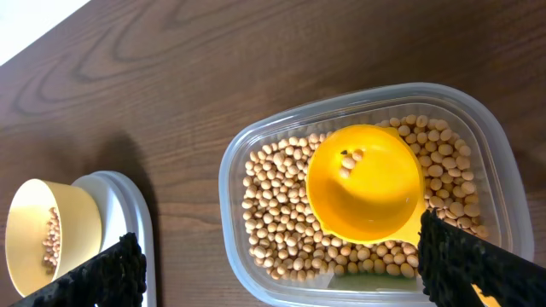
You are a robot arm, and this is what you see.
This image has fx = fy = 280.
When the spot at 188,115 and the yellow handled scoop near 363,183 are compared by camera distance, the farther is the spot at 188,115.
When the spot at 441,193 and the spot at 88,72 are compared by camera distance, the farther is the spot at 88,72.
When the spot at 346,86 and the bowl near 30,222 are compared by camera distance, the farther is the bowl near 30,222.
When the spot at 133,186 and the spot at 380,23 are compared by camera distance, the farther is the spot at 133,186.
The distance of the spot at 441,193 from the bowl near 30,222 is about 40.6 cm.
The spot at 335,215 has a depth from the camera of 17.2 cm.
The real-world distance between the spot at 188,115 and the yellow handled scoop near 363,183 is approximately 20.9 cm.
